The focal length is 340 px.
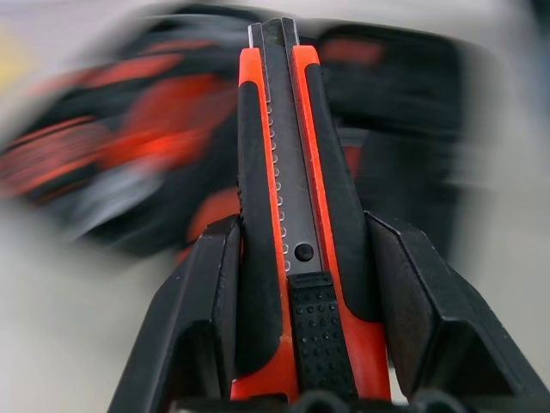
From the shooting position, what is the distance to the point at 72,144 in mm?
215

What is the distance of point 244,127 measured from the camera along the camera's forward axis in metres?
0.106

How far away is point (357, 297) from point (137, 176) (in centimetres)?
16.1

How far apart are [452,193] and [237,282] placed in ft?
0.545

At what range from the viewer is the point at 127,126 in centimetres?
22.4

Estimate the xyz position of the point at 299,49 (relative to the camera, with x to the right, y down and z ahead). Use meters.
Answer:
(0.009, -0.057, 0.120)

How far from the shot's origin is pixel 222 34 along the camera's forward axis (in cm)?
28.7

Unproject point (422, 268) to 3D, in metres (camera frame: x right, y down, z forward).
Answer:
(0.028, 0.011, 0.063)

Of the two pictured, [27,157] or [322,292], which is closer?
[322,292]

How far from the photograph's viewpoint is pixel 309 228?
0.089 m

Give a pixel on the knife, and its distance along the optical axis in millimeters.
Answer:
(281, 198), 94 millimeters

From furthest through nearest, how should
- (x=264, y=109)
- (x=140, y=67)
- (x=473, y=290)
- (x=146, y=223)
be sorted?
1. (x=140, y=67)
2. (x=146, y=223)
3. (x=264, y=109)
4. (x=473, y=290)

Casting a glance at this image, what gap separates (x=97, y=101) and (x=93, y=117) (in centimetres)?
1.5

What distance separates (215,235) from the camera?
76 mm

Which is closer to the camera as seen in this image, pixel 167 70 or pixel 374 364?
pixel 374 364

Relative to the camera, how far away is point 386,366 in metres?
0.072

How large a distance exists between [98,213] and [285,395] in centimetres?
15.7

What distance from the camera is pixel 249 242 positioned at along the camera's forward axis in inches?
3.36
